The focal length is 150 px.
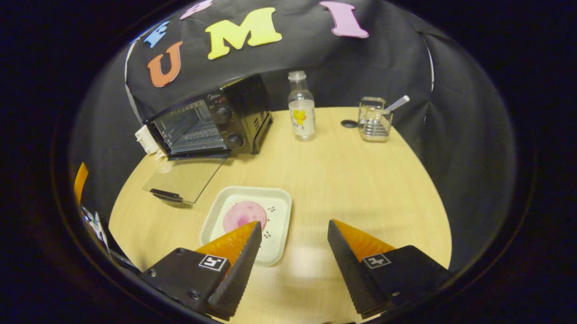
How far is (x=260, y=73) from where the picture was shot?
526 millimetres

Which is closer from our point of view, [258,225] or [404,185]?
[258,225]

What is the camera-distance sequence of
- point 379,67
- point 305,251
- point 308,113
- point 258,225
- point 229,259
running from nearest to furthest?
point 229,259
point 258,225
point 305,251
point 308,113
point 379,67

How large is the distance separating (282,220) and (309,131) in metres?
0.259

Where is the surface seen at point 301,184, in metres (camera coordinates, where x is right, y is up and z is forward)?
(0.026, -0.049, 0.289)

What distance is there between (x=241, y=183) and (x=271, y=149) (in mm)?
136

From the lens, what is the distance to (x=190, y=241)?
207 millimetres

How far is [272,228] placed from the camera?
22.2 centimetres

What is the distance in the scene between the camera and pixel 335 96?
578mm

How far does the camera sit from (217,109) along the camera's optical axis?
0.263 meters

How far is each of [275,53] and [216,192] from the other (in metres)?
0.606

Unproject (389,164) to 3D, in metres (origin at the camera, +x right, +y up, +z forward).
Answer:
(0.230, -0.005, 0.289)

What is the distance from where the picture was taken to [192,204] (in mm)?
279

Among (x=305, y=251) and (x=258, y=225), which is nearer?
(x=258, y=225)

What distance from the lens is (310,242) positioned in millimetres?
195

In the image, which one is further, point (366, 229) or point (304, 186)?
point (304, 186)

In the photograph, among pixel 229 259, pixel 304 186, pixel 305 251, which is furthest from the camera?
pixel 304 186

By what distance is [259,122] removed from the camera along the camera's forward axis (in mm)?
401

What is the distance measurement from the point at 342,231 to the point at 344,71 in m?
0.646

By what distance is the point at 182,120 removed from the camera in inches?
17.38

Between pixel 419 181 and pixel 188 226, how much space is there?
0.506m

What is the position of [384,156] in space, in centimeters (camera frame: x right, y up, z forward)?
(23.1, 1.7, 31.1)

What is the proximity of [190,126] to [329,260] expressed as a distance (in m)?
0.646
